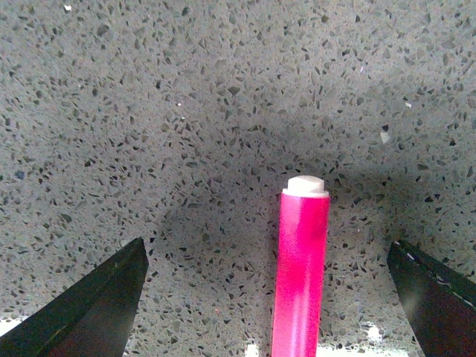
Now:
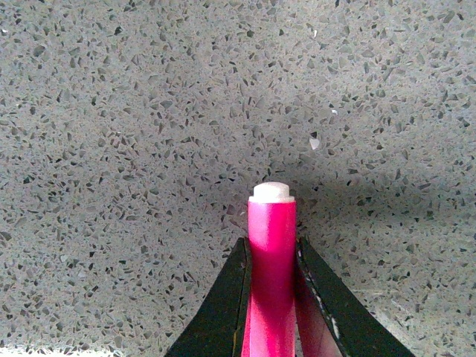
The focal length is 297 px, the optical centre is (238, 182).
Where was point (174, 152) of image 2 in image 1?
[240, 141]
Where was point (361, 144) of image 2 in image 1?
[434, 140]
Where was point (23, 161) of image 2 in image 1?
[84, 143]
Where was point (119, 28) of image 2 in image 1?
[186, 9]
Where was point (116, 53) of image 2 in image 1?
[183, 35]
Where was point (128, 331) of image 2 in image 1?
[186, 316]
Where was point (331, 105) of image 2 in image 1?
[405, 98]
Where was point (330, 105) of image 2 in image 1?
[404, 97]
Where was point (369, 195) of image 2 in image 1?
[438, 192]
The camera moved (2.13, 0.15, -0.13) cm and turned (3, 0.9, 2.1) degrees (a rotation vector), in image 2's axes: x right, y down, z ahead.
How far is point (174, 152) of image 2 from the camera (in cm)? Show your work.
Same point in image 1: (240, 141)
Lens distortion: small
Corrected for the turn = (240, 141) rotated by (-3, -0.9, -2.1) degrees = (234, 157)
Parallax in x = 234 - 174 = 60 px
Pixels from centre = 234 - 238 = -4 px
Depth = (focal length × move right - pixels from centre × move ahead) / parallax = (297 × 2.13 - (-4) × (-0.13)) / 60 = (632.61 - 0.52) / 60 = 632.09 / 60 = 10.5 cm
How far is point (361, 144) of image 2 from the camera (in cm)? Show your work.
Same point in image 1: (434, 140)
Lens distortion: small
Corrected for the turn = (434, 140) rotated by (-3, -0.9, -2.1) degrees = (425, 149)
Parallax in x = 425 - 361 = 64 px
Pixels from centre = 425 - 238 = 187 px
Depth = (focal length × move right - pixels from centre × move ahead) / parallax = (297 × 2.13 - 187 × (-0.13)) / 64 = (632.61 - (-24.31)) / 64 = 656.92 / 64 = 10.3 cm
